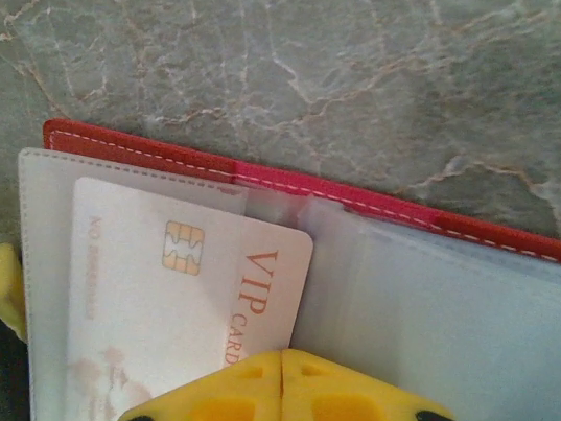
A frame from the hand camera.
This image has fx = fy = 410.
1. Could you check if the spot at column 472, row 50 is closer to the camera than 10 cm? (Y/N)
Y
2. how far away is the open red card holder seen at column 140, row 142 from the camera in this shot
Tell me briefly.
It's 10.2 cm away.
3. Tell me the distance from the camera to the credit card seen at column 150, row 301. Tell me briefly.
I'd estimate 10.1 cm.
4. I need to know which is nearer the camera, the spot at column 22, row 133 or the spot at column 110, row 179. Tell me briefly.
The spot at column 110, row 179 is in front.
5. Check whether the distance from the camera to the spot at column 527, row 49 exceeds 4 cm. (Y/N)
Y
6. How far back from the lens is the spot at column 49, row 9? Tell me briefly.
Somewhere near 10.8 cm.
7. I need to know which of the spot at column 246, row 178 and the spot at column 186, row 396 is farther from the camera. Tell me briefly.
That would be the spot at column 246, row 178.
